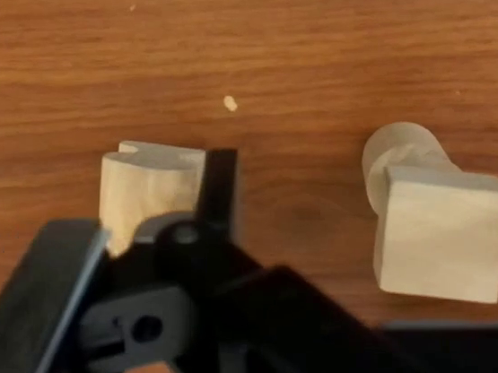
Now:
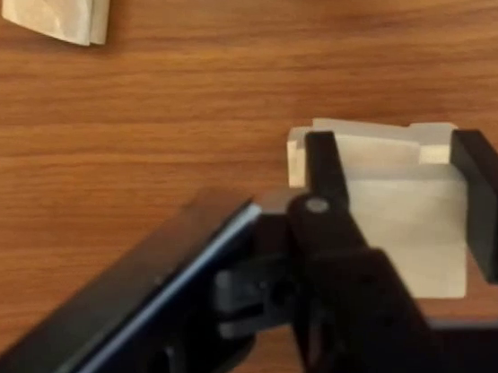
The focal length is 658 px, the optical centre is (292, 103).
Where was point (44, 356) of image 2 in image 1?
on the gripper
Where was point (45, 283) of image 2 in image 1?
out of view
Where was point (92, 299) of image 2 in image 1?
on the gripper
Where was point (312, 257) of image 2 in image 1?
on the gripper
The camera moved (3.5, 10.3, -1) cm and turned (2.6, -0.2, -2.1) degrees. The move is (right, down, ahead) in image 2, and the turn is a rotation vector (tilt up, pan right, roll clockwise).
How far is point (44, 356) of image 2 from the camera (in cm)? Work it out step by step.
Match in image 1: it moves with the camera, so can't triangulate
Estimated depth ~ 8.5 cm
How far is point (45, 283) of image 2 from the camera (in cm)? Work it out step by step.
Match in image 1: out of view, so can't triangulate
Estimated depth ~ 27.8 cm
